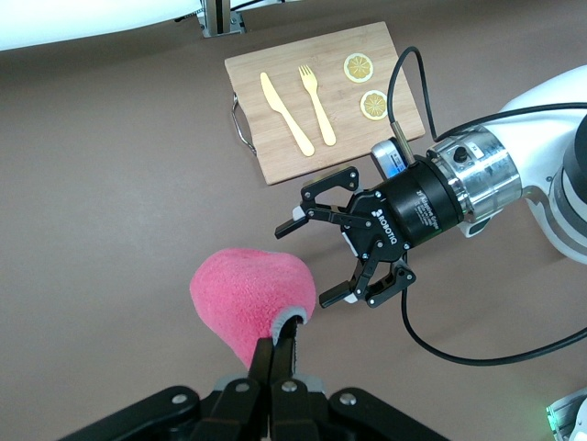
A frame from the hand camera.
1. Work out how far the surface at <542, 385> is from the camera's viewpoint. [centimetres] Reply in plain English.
I'd estimate 73.3 cm.
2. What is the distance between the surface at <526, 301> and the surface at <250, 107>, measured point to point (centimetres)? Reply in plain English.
That's roughly 68.4 cm.
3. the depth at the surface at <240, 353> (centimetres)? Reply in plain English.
Its depth is about 17.6 cm.
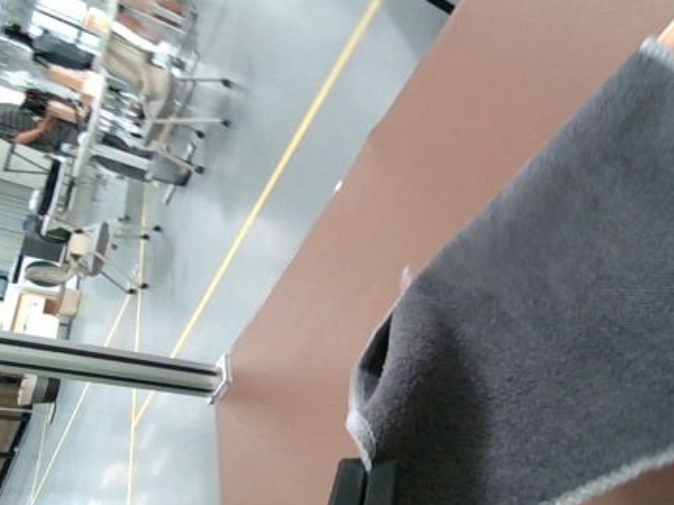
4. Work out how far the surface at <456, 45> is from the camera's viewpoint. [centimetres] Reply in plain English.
I'd estimate 60.3 cm.
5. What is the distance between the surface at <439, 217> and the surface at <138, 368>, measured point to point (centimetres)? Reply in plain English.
That's roughly 55.1 cm.
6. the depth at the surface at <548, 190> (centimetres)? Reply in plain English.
Its depth is about 20.0 cm.
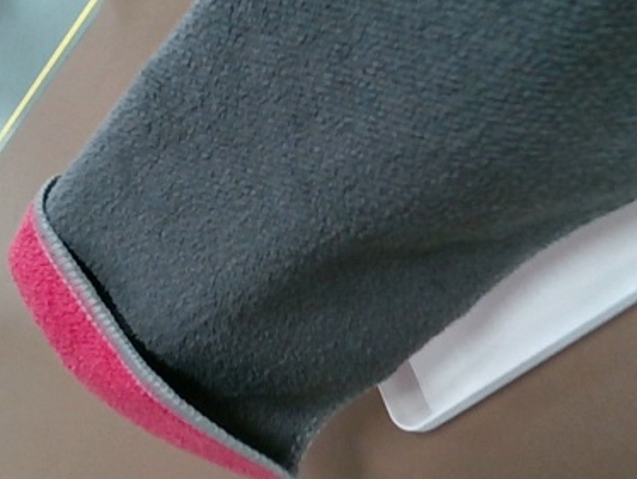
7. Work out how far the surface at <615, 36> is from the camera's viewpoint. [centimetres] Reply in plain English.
I'd estimate 13.7 cm.
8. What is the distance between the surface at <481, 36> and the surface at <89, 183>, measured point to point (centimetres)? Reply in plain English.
That's roughly 11.2 cm.
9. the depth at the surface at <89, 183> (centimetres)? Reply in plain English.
Its depth is about 18.6 cm.
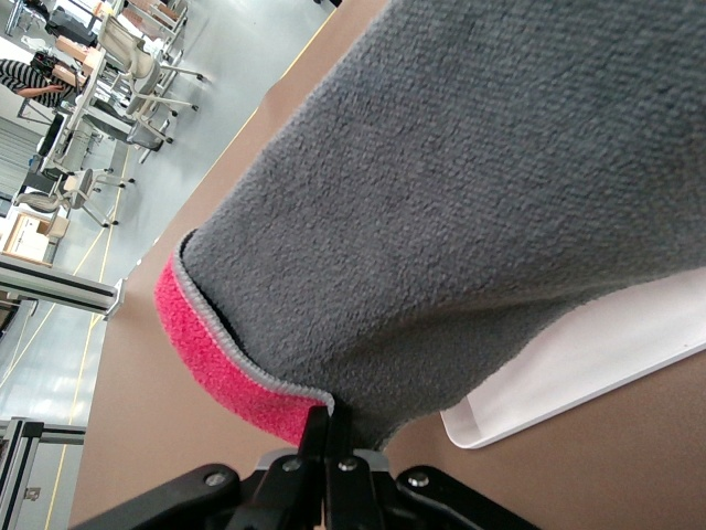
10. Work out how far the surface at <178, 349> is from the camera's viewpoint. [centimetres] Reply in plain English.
I'd estimate 16.4 cm.
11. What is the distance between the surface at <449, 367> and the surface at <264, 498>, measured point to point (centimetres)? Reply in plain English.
That's roughly 6.9 cm.
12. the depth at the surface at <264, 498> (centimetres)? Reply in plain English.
Its depth is about 9.7 cm.
